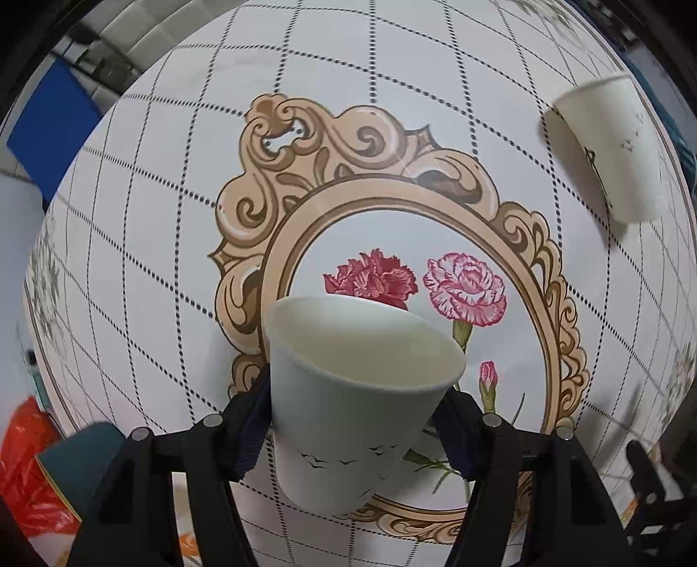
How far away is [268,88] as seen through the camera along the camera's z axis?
0.462 ft

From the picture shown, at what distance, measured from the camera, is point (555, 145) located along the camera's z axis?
132 mm

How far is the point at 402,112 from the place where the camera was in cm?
13.9

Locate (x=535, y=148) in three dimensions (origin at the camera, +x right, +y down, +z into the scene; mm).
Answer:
(131, -104, 134)

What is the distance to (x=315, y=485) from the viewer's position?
0.09 metres

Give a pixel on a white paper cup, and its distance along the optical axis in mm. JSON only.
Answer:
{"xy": [348, 405], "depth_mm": 66}

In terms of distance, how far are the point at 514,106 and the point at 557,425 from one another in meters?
0.26

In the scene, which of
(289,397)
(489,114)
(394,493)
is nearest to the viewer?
(289,397)

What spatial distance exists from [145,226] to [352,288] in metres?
0.17

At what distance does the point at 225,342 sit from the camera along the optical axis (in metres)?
0.17

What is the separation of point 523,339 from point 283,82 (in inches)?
9.56

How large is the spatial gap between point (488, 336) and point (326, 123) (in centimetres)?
16.9

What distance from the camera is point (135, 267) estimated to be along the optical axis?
0.534ft

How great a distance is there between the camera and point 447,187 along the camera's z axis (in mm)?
142

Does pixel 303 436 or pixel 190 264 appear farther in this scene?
pixel 190 264

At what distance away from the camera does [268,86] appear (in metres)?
0.14

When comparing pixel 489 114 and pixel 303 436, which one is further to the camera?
pixel 489 114

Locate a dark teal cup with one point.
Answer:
(82, 457)

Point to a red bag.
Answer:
(26, 470)

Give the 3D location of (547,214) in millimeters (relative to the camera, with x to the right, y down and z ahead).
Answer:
(134, -54, 139)
